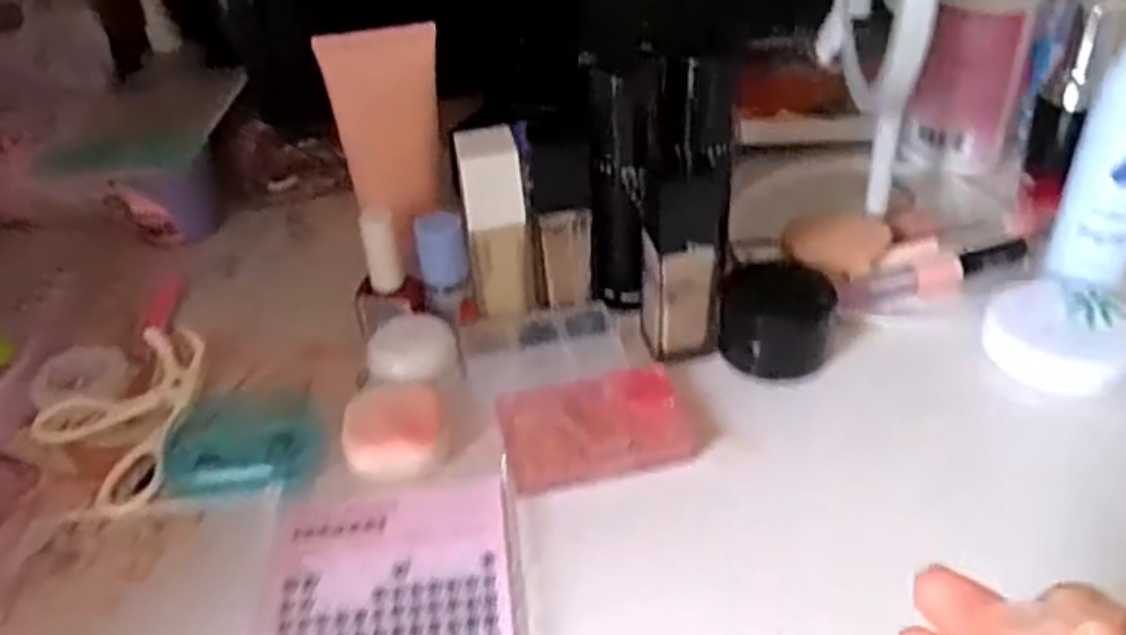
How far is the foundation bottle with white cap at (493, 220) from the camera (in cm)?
47.3
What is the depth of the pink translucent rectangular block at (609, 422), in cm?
43.2
